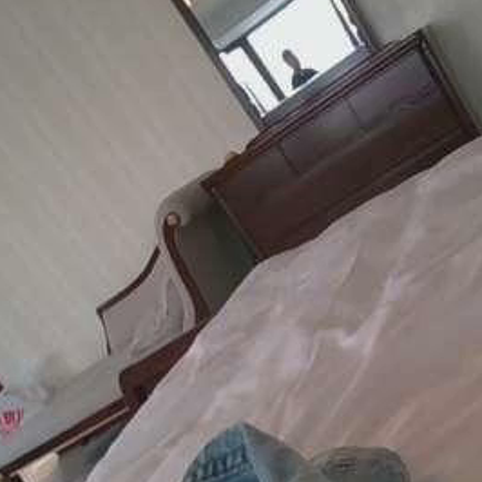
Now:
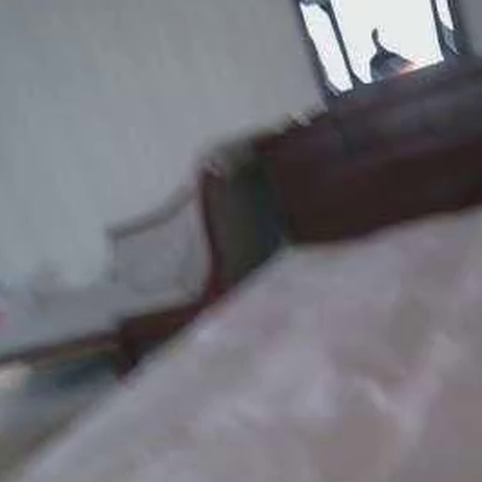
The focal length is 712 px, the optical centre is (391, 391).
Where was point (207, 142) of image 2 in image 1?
[163, 199]
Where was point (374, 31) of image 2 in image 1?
[285, 53]
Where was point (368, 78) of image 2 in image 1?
[292, 94]
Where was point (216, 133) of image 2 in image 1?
[168, 187]
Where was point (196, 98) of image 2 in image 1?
[141, 161]
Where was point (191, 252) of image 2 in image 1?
[175, 303]
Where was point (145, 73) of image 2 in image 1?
[88, 152]
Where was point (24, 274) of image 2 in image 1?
[30, 372]
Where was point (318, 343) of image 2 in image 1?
[290, 322]
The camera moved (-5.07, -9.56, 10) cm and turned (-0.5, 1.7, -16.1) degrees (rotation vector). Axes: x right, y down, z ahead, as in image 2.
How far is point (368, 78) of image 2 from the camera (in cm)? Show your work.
Match in image 1: (292, 94)
Lens distortion: small
Corrected for the turn = (292, 94) rotated by (0.5, -1.7, 16.1) degrees = (358, 67)
Disparity in y = 67 - 78 = -11 px
Pixels from centre = 67 - 391 = -324 px
Depth = (focal length · move down - pixels from centre · move ahead) / disparity = (712 · (-9.56) - (-324) · 10) / (-11) = (-6806.72 - (-3240)) / (-11) = -3566.72 / (-11) = 324.2 cm
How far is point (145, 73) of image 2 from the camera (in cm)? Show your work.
Match in image 1: (88, 152)
Lens distortion: small
Corrected for the turn = (88, 152) rotated by (0.5, -1.7, 16.1) degrees = (143, 63)
Disparity in y = 63 - 73 = -10 px
Pixels from centre = 63 - 391 = -328 px
Depth = (focal length · move down - pixels from centre · move ahead) / disparity = (712 · (-9.56) - (-328) · 10) / (-10) = (-6806.72 - (-3280)) / (-10) = -3526.72 / (-10) = 352.7 cm
